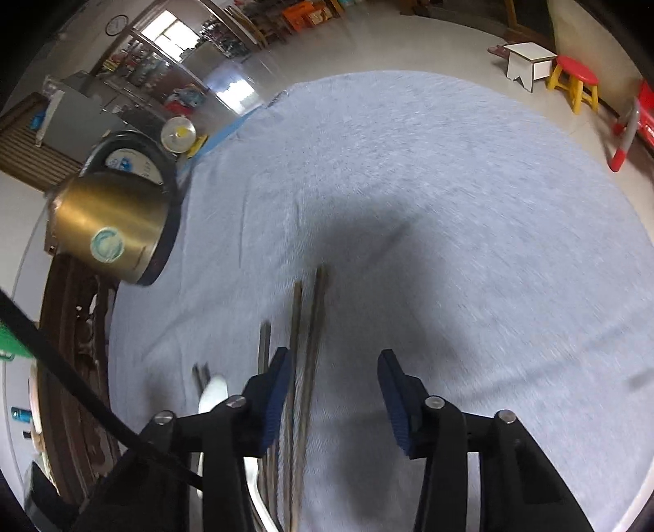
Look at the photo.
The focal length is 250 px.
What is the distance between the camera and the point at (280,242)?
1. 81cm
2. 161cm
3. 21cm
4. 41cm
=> 3
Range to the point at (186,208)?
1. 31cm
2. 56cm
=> 1
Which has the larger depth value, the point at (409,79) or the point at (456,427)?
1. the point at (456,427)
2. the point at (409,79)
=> 2
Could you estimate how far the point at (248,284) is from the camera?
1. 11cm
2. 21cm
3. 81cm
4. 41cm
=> 2
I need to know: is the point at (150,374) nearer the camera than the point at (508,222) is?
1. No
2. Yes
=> 1
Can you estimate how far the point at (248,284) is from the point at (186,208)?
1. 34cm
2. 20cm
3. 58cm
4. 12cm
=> 2
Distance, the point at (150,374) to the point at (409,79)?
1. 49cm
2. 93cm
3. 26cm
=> 1
